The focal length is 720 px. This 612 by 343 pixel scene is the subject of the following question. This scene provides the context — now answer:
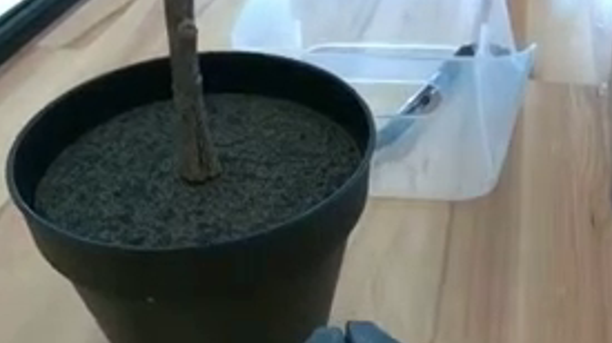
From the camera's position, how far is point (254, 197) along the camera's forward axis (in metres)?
0.24

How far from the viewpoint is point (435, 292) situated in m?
0.32

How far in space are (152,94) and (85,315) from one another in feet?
0.34

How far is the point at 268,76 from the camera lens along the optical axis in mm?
290

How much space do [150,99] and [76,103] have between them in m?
0.03

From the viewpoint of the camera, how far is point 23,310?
315 mm

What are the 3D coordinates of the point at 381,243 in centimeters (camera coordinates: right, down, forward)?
(3.6, 3.5, 34.9)

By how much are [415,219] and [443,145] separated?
39 mm

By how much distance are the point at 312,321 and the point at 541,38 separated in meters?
0.35

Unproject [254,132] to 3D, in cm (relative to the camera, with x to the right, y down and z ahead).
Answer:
(-1.9, -1.4, 27.1)

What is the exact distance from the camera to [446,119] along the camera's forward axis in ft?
1.14

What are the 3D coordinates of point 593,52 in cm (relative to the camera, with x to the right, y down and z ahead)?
(19.7, -8.1, 51.2)

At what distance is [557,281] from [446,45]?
0.25 metres

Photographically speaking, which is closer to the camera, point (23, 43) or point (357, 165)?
point (357, 165)

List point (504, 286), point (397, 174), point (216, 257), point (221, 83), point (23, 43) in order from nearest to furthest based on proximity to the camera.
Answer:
point (216, 257)
point (221, 83)
point (504, 286)
point (397, 174)
point (23, 43)

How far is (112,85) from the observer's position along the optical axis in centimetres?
27.7

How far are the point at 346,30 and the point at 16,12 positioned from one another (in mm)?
257

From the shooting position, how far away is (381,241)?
0.35 meters

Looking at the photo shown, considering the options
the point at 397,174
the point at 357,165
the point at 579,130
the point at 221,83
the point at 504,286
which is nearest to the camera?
the point at 357,165

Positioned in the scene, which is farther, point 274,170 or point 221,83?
point 221,83

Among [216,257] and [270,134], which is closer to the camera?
[216,257]

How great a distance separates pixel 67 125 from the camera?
0.865 ft

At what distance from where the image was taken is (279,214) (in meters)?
0.23
